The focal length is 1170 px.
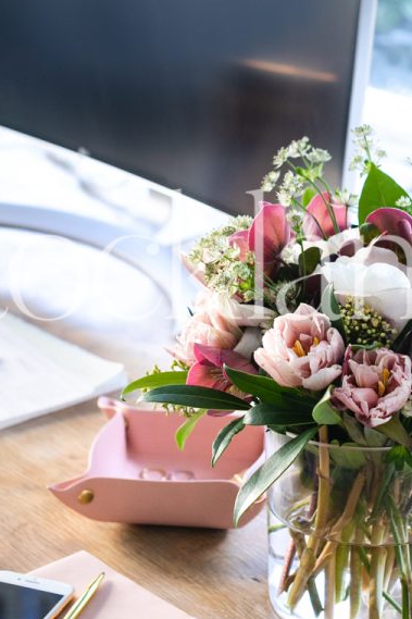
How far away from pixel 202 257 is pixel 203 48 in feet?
1.48

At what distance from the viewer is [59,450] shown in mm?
1062

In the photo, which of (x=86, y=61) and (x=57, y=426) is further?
(x=86, y=61)

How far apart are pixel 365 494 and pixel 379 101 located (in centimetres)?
106

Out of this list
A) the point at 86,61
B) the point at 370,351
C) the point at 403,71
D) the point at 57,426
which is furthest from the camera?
the point at 403,71

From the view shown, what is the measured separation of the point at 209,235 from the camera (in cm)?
78

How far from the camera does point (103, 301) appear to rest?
4.50ft

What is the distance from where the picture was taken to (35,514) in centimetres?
97

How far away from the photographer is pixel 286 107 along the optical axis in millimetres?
1077

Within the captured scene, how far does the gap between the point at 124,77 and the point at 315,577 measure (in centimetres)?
65

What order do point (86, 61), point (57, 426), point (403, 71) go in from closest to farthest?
point (57, 426) → point (86, 61) → point (403, 71)

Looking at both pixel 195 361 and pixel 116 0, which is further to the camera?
pixel 116 0

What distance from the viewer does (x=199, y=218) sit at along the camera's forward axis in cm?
136

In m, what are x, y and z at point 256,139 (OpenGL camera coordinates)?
(0.05, 0.16, -1.13)

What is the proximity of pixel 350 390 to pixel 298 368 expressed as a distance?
1.3 inches

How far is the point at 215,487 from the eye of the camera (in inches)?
35.2

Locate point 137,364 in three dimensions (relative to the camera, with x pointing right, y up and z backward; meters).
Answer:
(-0.07, -0.06, -1.22)

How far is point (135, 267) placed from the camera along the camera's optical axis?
1451 mm

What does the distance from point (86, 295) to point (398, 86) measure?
0.95 metres

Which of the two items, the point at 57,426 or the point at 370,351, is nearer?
the point at 370,351

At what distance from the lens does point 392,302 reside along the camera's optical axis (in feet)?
2.33

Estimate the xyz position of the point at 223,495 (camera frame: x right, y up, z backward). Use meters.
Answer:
(0.01, -0.14, -0.90)

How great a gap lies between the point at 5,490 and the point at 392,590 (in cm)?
36
